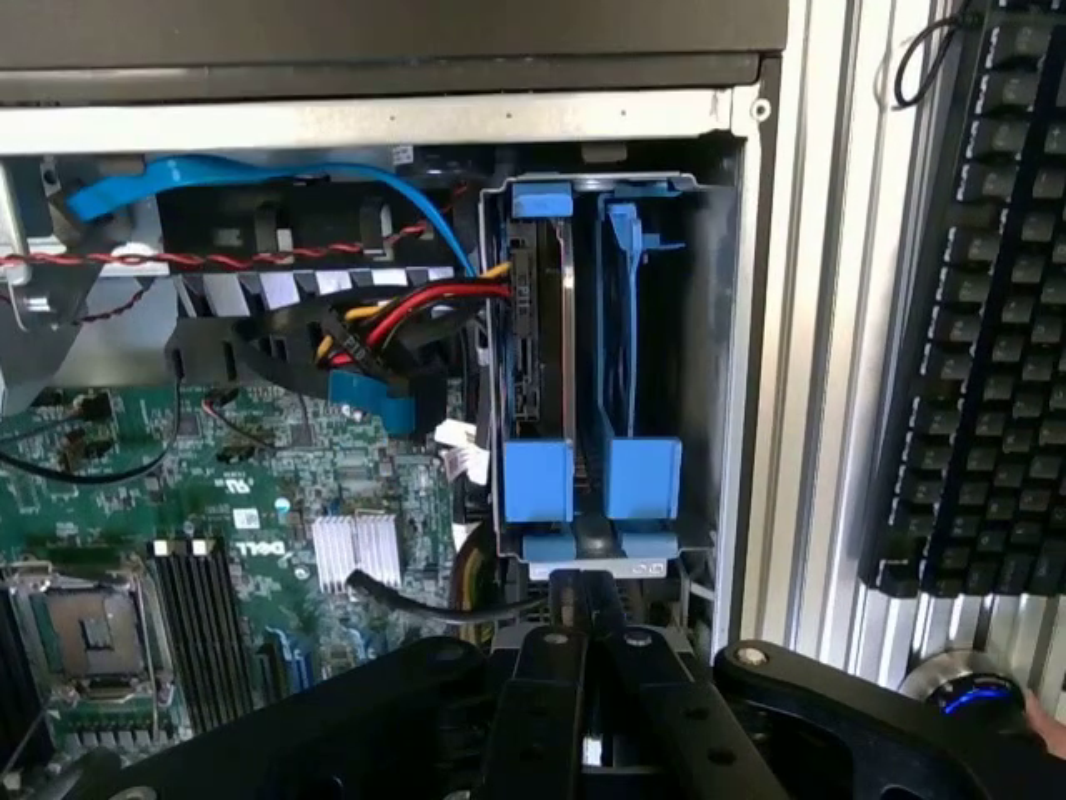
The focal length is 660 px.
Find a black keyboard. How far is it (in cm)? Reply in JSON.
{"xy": [971, 500], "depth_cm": 34.2}
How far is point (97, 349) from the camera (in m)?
0.339
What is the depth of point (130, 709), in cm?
38.8
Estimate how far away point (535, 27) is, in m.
0.153
